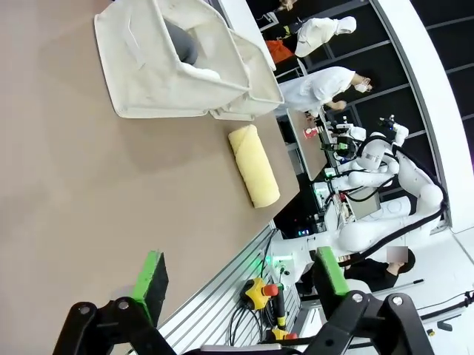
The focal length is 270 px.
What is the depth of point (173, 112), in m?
0.499
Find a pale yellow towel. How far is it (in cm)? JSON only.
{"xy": [253, 165], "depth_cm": 66.8}
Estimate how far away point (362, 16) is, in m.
3.150
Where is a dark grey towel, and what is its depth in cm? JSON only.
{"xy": [181, 41], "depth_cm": 48.5}
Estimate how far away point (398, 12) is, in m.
2.811
